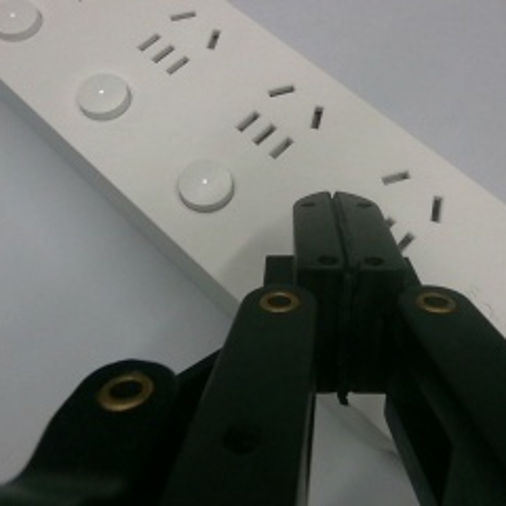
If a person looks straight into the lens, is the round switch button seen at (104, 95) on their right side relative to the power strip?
yes
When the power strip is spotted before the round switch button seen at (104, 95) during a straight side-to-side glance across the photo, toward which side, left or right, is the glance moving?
left
